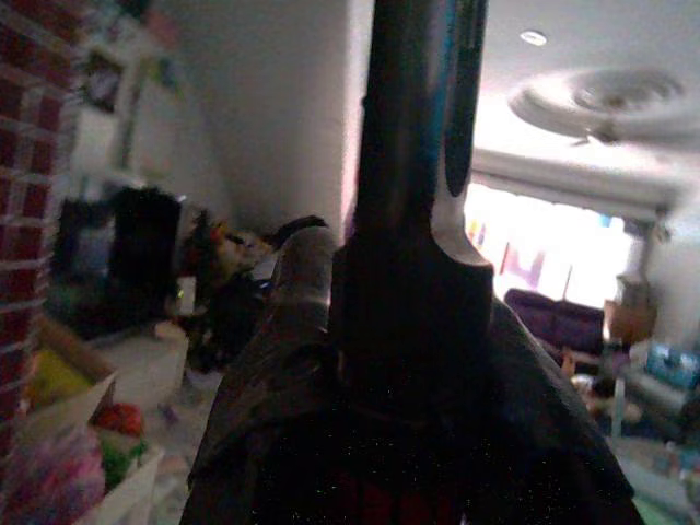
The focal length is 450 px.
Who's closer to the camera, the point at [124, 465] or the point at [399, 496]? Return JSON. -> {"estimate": "point at [399, 496]"}
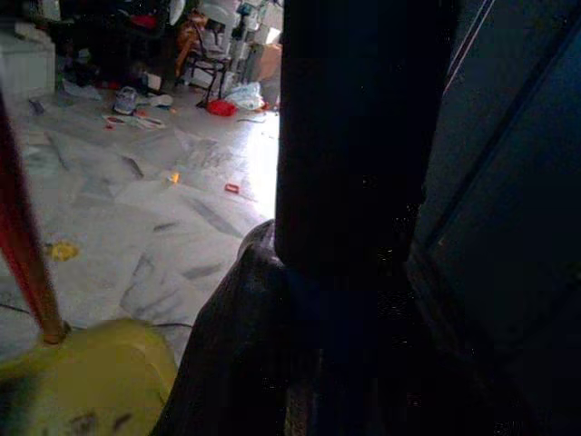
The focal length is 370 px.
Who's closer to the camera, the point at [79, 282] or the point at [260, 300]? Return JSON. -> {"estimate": "point at [260, 300]"}
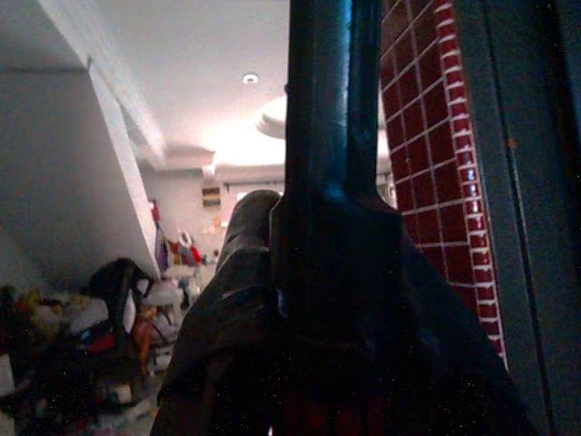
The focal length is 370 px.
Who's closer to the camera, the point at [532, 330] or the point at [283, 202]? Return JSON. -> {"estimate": "point at [283, 202]"}
